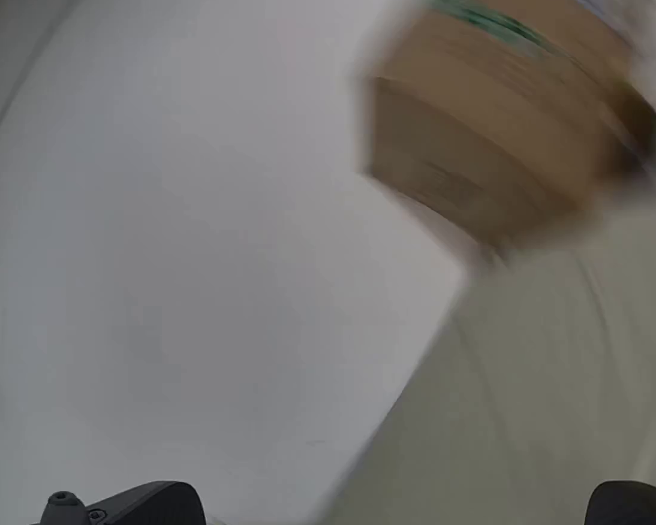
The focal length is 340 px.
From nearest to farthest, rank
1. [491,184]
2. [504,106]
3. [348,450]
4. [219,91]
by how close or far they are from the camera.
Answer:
[504,106] → [491,184] → [348,450] → [219,91]

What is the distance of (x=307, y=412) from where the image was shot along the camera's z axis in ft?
3.725

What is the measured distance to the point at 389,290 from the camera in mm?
1127

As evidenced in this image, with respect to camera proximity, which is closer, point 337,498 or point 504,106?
point 504,106

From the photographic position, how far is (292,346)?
1.153 m

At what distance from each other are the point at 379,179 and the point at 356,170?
0.084 m

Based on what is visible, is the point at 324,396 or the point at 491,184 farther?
the point at 324,396

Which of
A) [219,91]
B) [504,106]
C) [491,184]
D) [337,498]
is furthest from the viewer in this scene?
[219,91]

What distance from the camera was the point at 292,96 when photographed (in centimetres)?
119.9

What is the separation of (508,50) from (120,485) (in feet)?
6.897

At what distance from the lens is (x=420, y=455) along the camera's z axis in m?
0.663

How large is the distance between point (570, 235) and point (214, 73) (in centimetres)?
137.0

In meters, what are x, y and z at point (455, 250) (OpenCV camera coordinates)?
(0.431, -0.051, 1.112)

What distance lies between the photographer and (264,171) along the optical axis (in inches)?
47.05

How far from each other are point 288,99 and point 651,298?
1.242m

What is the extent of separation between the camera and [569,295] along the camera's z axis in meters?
0.529

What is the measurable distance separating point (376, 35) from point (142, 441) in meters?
1.902

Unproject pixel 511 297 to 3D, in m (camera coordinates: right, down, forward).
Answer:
(0.465, 0.078, 0.777)

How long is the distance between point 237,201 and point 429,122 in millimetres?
770

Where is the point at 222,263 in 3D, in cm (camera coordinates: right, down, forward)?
(-37.6, -0.3, 119.6)

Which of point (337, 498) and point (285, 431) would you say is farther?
point (285, 431)

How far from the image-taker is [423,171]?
87.9cm

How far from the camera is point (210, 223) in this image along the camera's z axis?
120.9 centimetres
